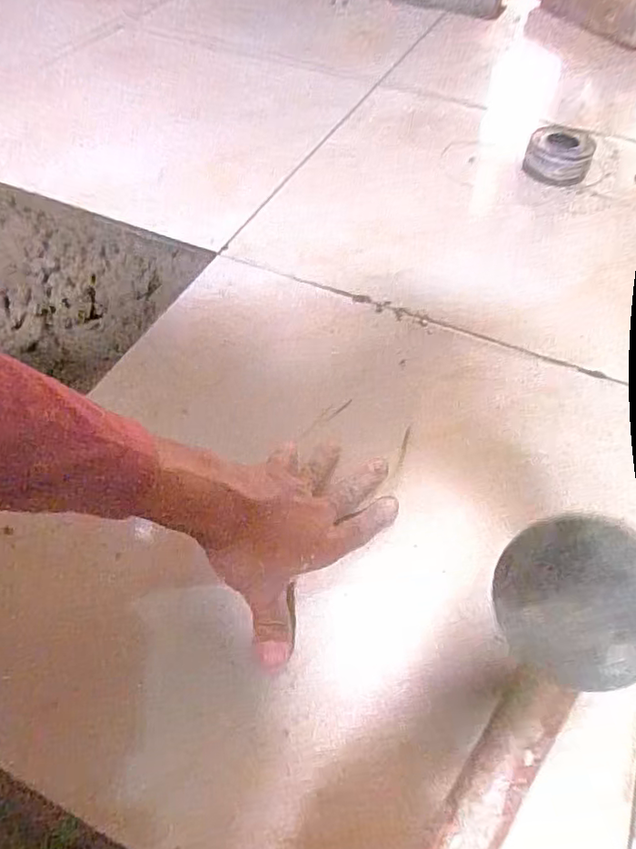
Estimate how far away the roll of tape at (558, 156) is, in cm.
80.2
